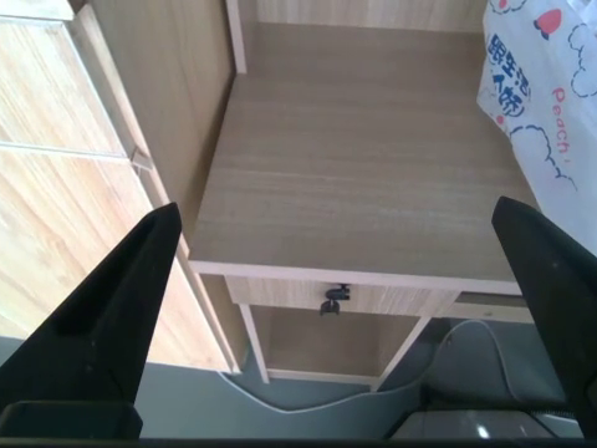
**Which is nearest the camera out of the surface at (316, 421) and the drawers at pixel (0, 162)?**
The drawers at pixel (0, 162)

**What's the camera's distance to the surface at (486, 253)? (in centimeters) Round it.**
44 centimeters

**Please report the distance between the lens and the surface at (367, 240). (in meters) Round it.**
0.44 meters

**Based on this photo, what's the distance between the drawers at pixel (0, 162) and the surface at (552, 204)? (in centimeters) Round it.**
53 centimeters

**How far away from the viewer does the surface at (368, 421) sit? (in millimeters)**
964 millimeters

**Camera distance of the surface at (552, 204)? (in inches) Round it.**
16 inches

